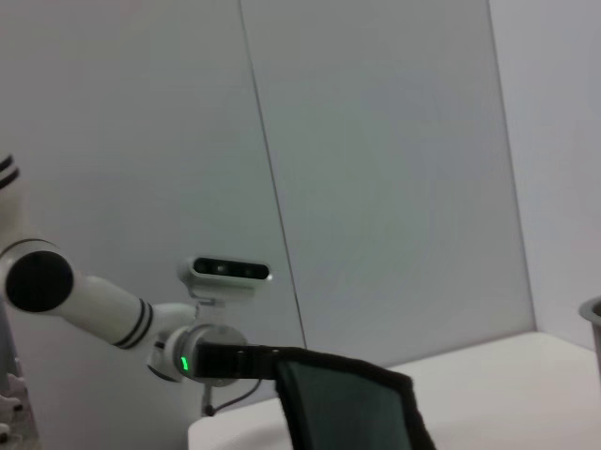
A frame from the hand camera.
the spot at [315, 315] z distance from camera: 88 centimetres
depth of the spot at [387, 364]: 91 centimetres
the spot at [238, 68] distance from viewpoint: 81 centimetres
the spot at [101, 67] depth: 77 centimetres
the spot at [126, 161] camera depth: 78 centimetres
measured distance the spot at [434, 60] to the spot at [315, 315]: 44 centimetres
